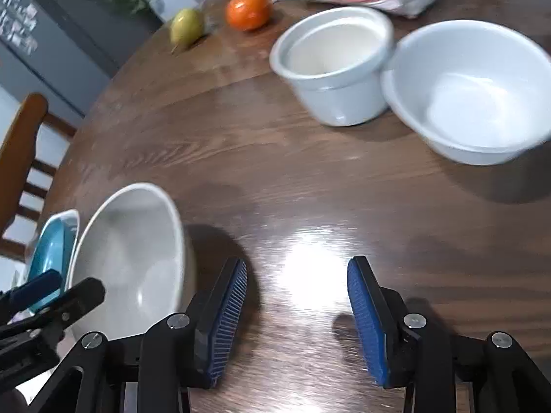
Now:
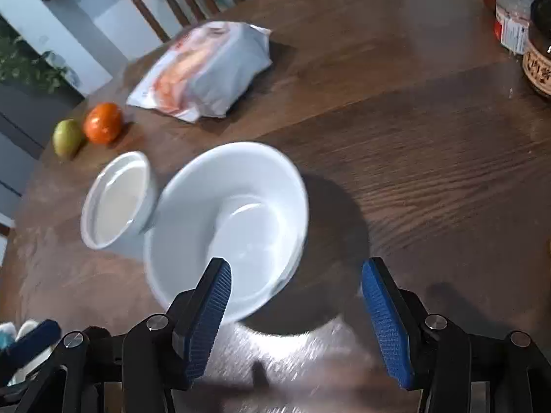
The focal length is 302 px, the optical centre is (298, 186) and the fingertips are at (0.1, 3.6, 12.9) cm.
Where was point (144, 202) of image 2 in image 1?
[382, 46]
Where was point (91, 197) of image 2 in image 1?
[282, 42]
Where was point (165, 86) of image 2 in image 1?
out of view
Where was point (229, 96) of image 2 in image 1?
[424, 1]
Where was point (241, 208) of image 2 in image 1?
[457, 87]
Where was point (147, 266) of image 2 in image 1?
[391, 99]
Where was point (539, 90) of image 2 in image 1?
out of view
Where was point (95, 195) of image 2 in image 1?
[287, 41]
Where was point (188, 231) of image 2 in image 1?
[418, 87]
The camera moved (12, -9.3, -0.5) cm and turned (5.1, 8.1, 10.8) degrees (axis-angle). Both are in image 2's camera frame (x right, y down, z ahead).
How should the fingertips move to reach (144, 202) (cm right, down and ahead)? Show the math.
Match in image 1: (382, 46)
Lens distortion: too large to triangulate
Estimated depth ≈ 18.8 cm
Right of the camera ≈ -10.5 cm
Down from the camera ≈ 1.1 cm
From the fingertips = (right, down, depth) - fingertips = (-10.5, 1.1, 18.8) - (0.1, 3.6, 12.9) = (-10.6, -2.5, 5.9) cm
Between the fingers? no
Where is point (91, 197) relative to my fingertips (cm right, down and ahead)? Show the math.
Match in image 1: (282, 42)
Lens distortion: too large to triangulate
Estimated depth ≈ 21.9 cm
Right of the camera ≈ -18.0 cm
Down from the camera ≈ 0.9 cm
From the fingertips = (right, down, depth) - fingertips = (-18.0, 0.9, 21.9) - (0.1, 3.6, 12.9) = (-18.1, -2.7, 9.0) cm
Between the fingers? no
